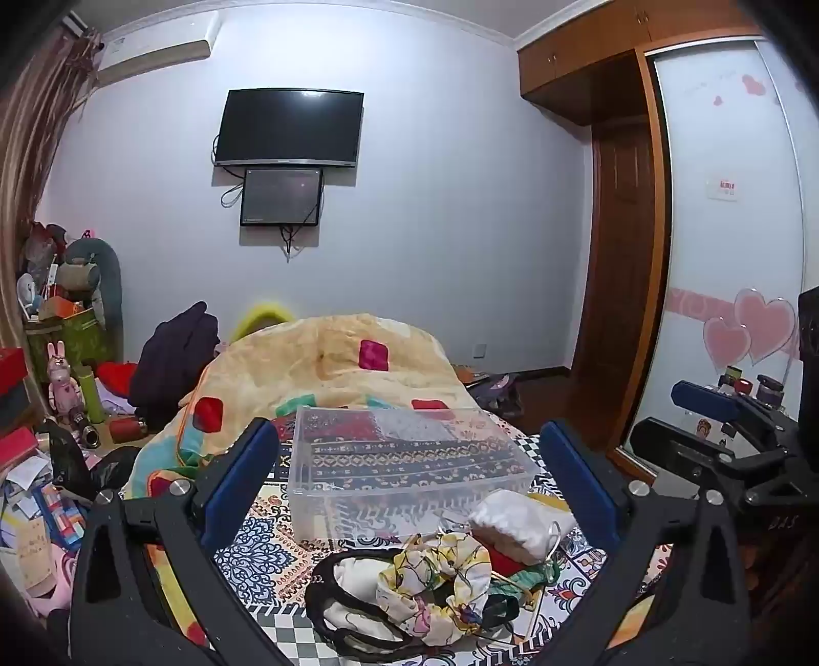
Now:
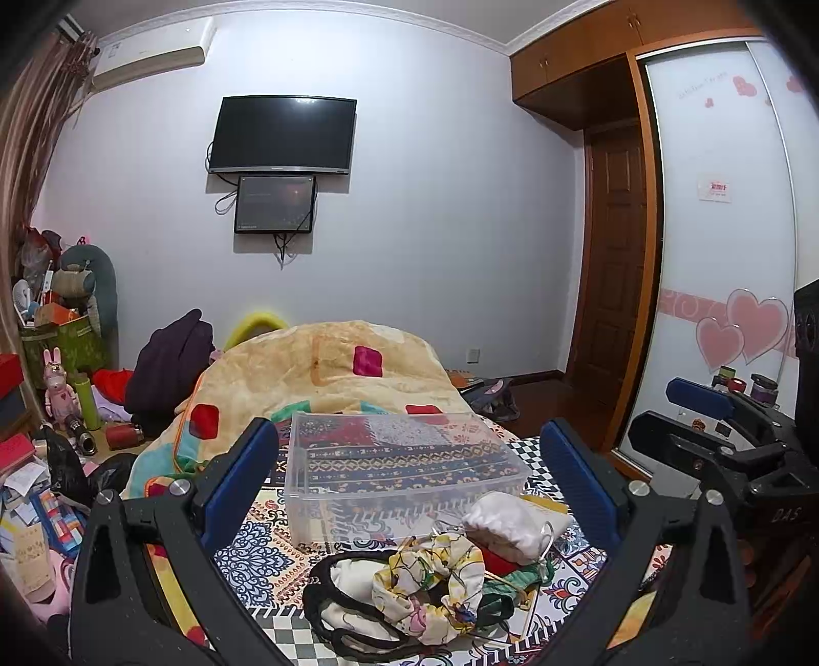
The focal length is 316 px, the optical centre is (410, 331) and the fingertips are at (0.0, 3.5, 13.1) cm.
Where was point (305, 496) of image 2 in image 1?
[309, 492]
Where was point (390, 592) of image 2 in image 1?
[395, 592]
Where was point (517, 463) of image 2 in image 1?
[524, 461]
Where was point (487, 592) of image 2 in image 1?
[493, 593]
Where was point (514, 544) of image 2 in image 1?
[520, 543]
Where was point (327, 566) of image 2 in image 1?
[330, 564]
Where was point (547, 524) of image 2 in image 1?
[555, 524]
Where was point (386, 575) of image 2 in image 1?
[390, 575]
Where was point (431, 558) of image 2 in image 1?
[437, 558]
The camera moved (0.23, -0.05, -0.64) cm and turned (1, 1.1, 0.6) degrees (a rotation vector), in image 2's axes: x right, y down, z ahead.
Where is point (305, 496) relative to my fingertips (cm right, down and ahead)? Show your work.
In image 1: (309, 492)
Lens distortion: too large to triangulate
Estimated depth ≈ 23.5 cm
Right of the camera ≈ -9.1 cm
Down from the camera ≈ 14.2 cm
Offset = (right, down, depth) − fingertips = (-9.1, 14.2, 23.5) − (0.0, 3.5, 13.1) = (-9.1, 10.7, 10.4) cm
Would the fingertips close on that exact spot? no
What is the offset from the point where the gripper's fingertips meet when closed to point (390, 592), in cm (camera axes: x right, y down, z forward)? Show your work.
In image 1: (395, 592)
Lens distortion: large, but it mostly cancels out here
Without the rotation = (395, 592) rotated by (-1, -1.1, -0.6) degrees = (391, 602)
Parallax in y = 602 − 592 = 10 px
Pixels from centre = 602 − 331 = 271 px
Depth = (focal length × move down − pixels from centre × move ahead) ÷ parallax = (316 × (-0.05) − 271 × (-0.64)) ÷ 10 = (-15.8 − (-173.44)) ÷ 10 = 157.64 ÷ 10 = 15.8 cm
Right of the camera ≈ -1.3 cm
Down from the camera ≈ 17.6 cm
Offset = (right, down, depth) − fingertips = (-1.3, 17.6, 15.8) − (0.0, 3.5, 13.1) = (-1.3, 14.1, 2.7) cm
Would the fingertips close on that exact spot? no
